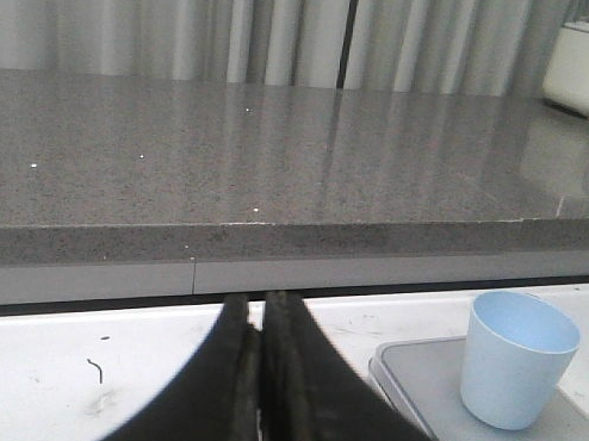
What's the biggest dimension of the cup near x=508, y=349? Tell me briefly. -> Approximately 102 mm.
